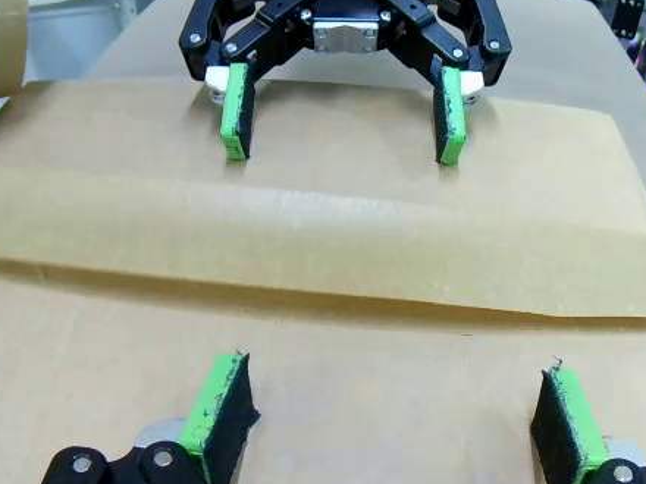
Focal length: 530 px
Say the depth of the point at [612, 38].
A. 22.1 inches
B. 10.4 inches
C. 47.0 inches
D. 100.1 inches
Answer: A. 22.1 inches
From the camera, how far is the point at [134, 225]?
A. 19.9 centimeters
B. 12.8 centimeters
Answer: A. 19.9 centimeters
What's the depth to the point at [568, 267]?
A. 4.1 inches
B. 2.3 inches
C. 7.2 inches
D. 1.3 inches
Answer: C. 7.2 inches
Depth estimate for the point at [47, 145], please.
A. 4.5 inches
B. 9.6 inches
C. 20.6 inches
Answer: B. 9.6 inches
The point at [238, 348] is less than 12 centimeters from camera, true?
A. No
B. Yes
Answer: A. No
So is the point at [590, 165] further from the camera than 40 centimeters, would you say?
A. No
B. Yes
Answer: A. No
